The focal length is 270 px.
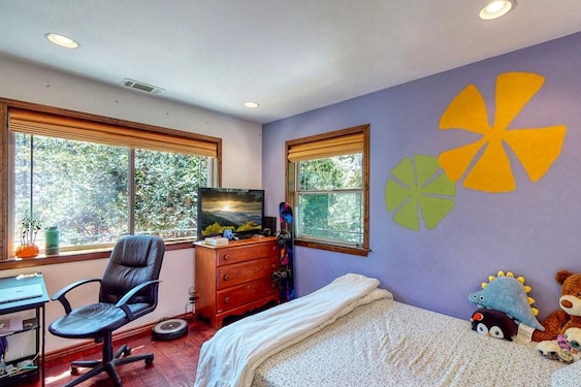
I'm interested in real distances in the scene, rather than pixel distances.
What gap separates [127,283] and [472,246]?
284 cm

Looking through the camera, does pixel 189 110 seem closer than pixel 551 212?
No

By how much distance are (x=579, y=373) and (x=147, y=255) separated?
2.78 metres

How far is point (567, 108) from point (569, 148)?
0.25m

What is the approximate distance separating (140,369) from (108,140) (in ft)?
6.74

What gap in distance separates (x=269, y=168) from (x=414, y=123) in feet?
6.36

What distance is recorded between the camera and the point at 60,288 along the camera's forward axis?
7.46 feet

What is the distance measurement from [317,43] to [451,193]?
1567mm

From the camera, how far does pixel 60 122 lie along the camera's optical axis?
2.33m

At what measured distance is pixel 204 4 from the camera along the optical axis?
4.99 ft

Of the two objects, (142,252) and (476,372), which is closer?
(476,372)

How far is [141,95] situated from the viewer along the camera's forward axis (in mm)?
2806

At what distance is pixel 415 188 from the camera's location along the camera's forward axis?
7.99ft

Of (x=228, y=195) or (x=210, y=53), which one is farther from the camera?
(x=228, y=195)

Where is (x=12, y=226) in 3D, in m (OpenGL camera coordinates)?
(-2.25, -0.27, -2.15)

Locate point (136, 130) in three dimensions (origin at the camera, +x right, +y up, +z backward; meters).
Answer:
(-1.58, 0.64, -2.78)

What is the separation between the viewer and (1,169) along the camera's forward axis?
2.04 m

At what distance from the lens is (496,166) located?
204 cm

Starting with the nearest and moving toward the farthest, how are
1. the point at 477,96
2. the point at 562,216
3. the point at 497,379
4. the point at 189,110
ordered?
1. the point at 497,379
2. the point at 562,216
3. the point at 477,96
4. the point at 189,110

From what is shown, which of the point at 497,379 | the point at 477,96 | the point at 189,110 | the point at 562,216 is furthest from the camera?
the point at 189,110

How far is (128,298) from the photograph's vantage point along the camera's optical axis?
1.95 meters

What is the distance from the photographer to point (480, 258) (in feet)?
6.87

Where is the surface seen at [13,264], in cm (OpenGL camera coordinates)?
(-217, -56, -207)
